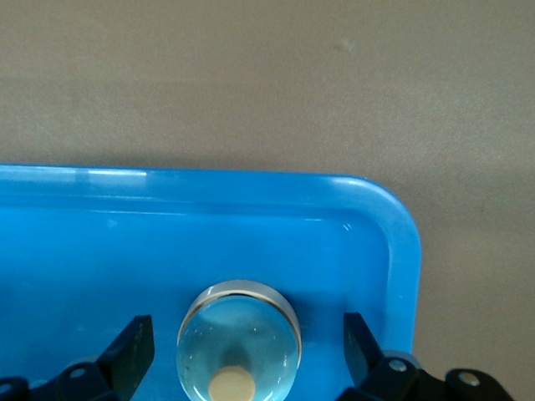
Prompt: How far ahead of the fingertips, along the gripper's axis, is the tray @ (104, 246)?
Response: To be level with the tray @ (104, 246), the gripper must still advance 0.4 in.

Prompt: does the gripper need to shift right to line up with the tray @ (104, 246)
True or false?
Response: false

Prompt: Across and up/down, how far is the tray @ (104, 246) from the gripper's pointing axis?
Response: The in-plane displacement from the gripper axis to the tray @ (104, 246) amounts to 3.0 in to the left and 1.4 in up.

